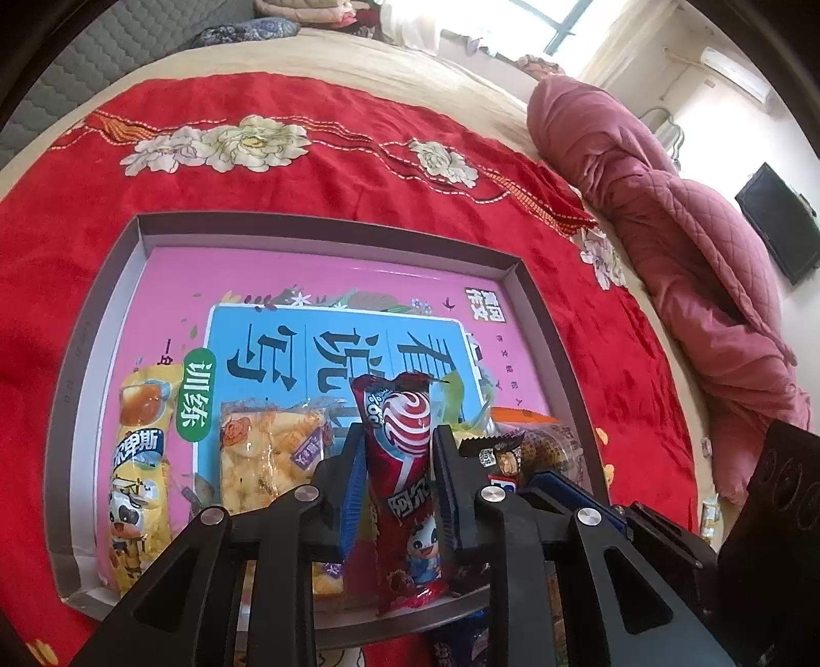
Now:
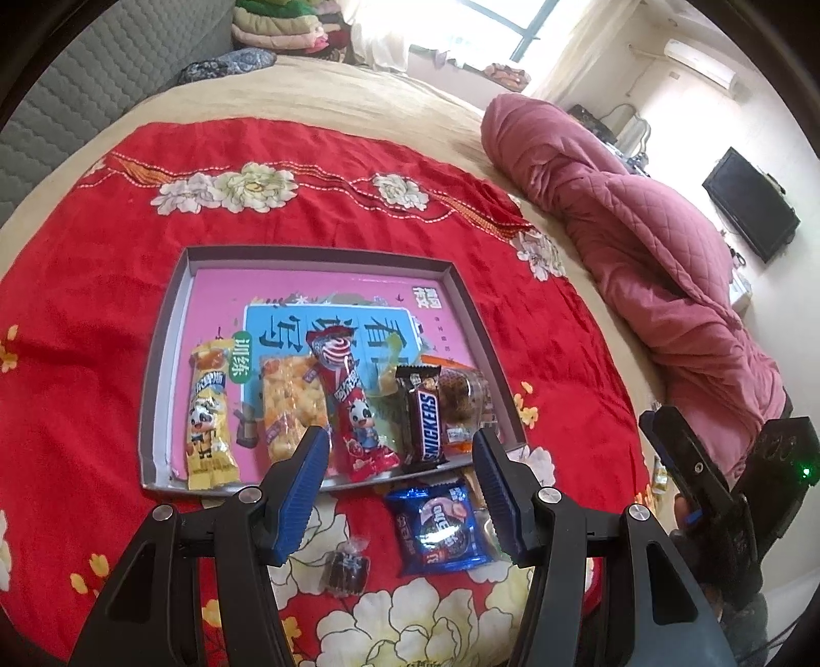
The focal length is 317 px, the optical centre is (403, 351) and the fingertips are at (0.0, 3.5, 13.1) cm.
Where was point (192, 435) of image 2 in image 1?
[113, 539]
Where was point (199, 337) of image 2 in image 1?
[138, 354]
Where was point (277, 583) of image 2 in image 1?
out of view
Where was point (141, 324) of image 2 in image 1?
[63, 329]
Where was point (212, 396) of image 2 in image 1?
[138, 477]
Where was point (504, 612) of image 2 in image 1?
out of view
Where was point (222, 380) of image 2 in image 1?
[157, 443]
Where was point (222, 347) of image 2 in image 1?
[163, 380]
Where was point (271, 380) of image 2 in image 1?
[236, 458]
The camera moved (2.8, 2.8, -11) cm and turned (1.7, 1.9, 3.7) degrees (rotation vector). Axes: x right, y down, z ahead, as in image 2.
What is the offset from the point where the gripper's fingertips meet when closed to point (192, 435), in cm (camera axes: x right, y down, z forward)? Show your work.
Match in image 1: (113, 539)
Lens distortion: too large to triangulate
Estimated depth ~ 17.2 cm
Right of the camera ~ -14.0 cm
Down from the camera ~ 5.6 cm
From the fingertips = (right, down, depth) - fingertips = (-14.0, 5.6, 17.2) - (0.0, 3.5, 13.1) = (-14.0, 2.1, 4.1) cm
Between the fingers? no
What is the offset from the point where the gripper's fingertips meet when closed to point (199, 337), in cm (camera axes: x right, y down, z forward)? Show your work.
Match in image 1: (138, 354)
Lens distortion: too large to triangulate
Estimated depth ~ 23.5 cm
Right of the camera ~ -17.8 cm
Down from the camera ~ -1.3 cm
From the fingertips = (right, down, depth) - fingertips = (-17.8, -1.3, 23.5) - (0.0, 3.5, 13.1) = (-17.8, -4.8, 10.4) cm
Between the fingers? no
